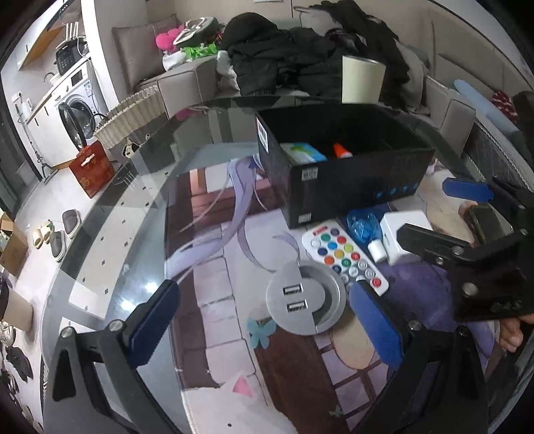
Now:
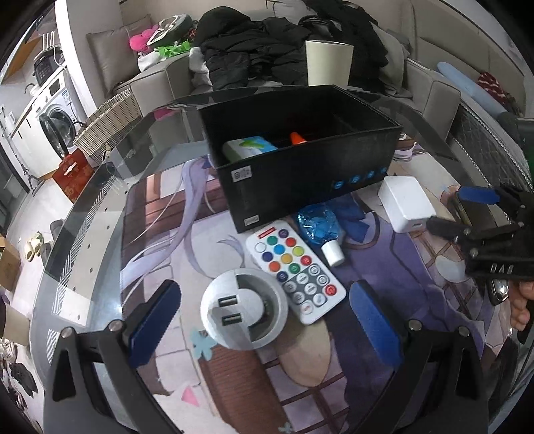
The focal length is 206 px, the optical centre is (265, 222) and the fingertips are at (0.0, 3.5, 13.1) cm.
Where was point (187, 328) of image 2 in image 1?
[243, 317]
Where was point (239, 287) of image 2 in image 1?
[302, 277]
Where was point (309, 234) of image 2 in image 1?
[357, 234]
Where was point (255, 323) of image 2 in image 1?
[317, 310]
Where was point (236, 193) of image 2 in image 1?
[302, 191]
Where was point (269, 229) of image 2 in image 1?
[322, 228]
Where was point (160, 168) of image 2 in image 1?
[193, 166]
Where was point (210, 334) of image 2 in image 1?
[274, 321]
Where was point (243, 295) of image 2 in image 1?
[306, 284]
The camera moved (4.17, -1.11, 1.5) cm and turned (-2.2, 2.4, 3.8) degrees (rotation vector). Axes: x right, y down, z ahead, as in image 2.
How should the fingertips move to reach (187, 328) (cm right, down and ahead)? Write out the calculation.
In image 1: (243, 317)
Lens distortion: too large to triangulate
Estimated depth ≈ 13.4 cm
Right of the camera ≈ -6.0 cm
Down from the camera ≈ 8.1 cm
Offset = (right, down, depth) − fingertips = (-6.0, 8.1, 13.4) − (0.0, 3.5, 13.1) = (-6.0, 4.6, 0.3) cm
Between the fingers? no
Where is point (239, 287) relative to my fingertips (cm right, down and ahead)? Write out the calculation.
In image 1: (302, 277)
Lens distortion: small
With the camera's turn undone = (302, 277) rotated by (2.2, -2.4, -3.8) degrees = (296, 266)
Shift in x = 296 − 239 = 57 px
Pixels from centre = 296 − 265 = 31 px
Depth = (focal length × move right − pixels from centre × move ahead) ÷ shift = (206 × 4.17 − 31 × 1.5) ÷ 57 = (859.02 − 46.5) ÷ 57 = 812.52 ÷ 57 = 14.3 cm
Right of the camera ≈ -1.9 cm
Down from the camera ≈ 4.7 cm
Offset = (right, down, depth) − fingertips = (-1.9, 4.7, 14.3) − (0.0, 3.5, 13.1) = (-1.9, 1.2, 1.2) cm
Between the fingers? maybe
